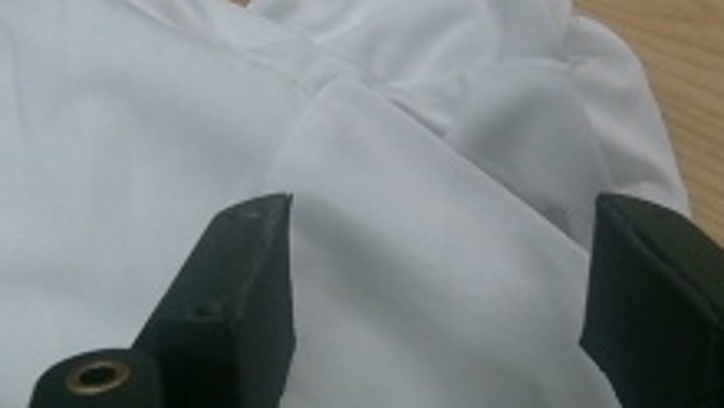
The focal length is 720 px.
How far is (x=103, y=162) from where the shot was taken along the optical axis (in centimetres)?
10.1

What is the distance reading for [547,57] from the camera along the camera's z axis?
10.6 centimetres

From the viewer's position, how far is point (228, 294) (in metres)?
0.069

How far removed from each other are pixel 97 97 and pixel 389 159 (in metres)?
0.043

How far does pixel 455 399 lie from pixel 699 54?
0.410 feet

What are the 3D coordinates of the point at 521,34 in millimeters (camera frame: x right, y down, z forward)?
(24, -26, 108)

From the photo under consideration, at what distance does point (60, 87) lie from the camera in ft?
0.347

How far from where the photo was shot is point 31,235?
0.325 ft

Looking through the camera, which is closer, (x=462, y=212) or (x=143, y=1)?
(x=462, y=212)

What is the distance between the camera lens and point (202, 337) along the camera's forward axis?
0.065m

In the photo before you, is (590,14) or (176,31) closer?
(176,31)

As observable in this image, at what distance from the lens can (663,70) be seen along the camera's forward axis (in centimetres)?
17.4

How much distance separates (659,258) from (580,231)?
0.032 metres

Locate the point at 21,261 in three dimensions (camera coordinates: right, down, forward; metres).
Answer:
(-0.046, 0.008, 0.098)

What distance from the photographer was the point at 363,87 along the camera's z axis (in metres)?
0.106

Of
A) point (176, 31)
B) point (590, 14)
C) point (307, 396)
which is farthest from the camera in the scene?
point (590, 14)

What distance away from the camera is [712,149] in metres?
0.160

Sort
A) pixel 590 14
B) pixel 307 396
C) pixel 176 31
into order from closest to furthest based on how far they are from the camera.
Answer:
pixel 307 396, pixel 176 31, pixel 590 14

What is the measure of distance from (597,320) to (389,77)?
53 mm

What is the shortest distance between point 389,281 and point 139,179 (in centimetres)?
3.7

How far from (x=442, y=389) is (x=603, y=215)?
0.100 feet

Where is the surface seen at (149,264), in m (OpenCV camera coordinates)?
(-0.028, 0.008, 0.096)
